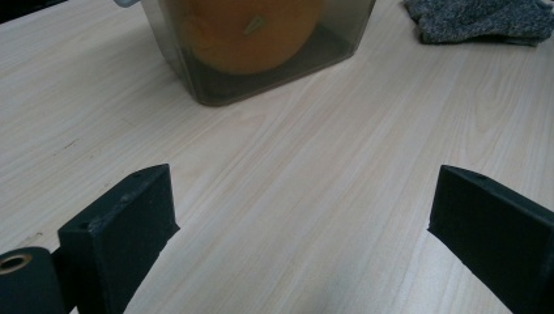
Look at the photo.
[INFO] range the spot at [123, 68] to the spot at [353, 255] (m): 0.289
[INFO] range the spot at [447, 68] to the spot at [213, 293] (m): 0.317
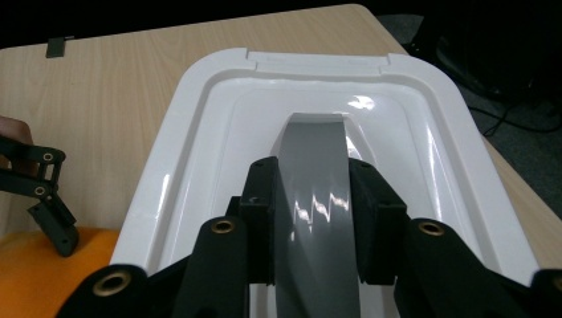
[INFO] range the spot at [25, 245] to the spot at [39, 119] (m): 0.222
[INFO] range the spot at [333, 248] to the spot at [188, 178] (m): 0.085
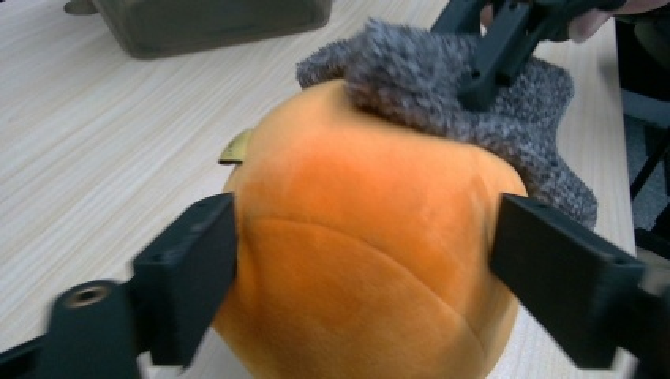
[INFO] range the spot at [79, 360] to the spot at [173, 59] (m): 0.311
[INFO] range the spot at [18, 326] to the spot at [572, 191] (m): 0.252
